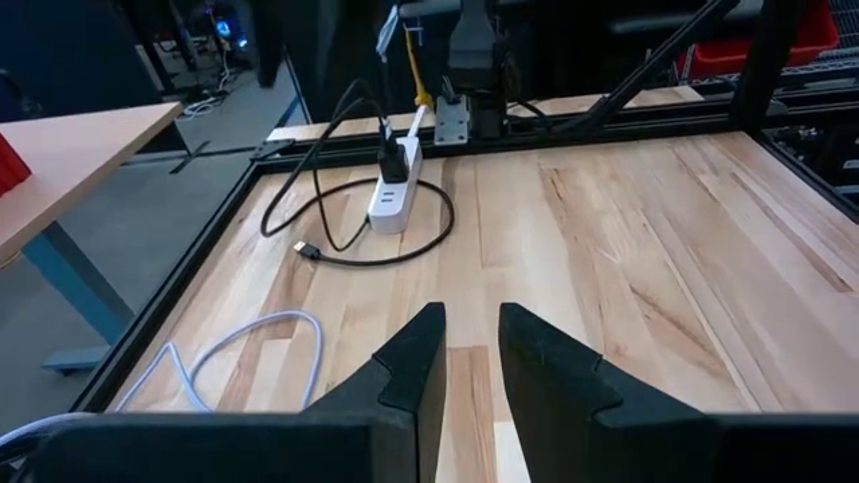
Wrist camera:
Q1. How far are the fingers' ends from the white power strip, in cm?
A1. 41.7

